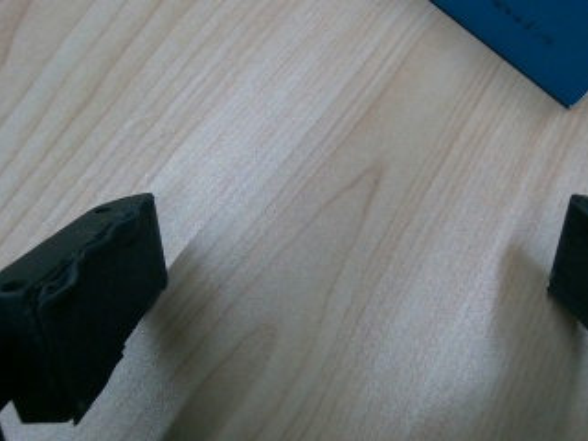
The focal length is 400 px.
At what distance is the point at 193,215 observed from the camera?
10.6 cm

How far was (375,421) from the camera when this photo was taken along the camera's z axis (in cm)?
8.5

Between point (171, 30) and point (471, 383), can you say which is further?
point (171, 30)

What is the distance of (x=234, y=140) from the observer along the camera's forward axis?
0.11 meters

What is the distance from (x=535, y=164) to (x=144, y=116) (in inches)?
4.37

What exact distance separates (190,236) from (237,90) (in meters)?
0.05

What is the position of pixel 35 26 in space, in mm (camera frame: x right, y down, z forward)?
(-83, -62, 135)

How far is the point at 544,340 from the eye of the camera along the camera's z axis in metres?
0.09

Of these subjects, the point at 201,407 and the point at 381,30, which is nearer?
the point at 201,407

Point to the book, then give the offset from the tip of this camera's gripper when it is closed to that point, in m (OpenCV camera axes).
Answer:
[572, 37], offset (0.052, -0.049, -0.014)

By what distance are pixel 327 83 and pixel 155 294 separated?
0.08 m

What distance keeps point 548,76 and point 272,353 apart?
4.21 inches

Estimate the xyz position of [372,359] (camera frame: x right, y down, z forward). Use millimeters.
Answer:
(18, 32, 89)

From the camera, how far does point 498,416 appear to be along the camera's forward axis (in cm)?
8.1

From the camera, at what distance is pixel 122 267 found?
0.242 feet

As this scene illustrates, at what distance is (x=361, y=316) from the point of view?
93 mm

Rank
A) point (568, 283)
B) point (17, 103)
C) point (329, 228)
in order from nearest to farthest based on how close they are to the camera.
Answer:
point (568, 283)
point (329, 228)
point (17, 103)

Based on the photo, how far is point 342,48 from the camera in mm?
124
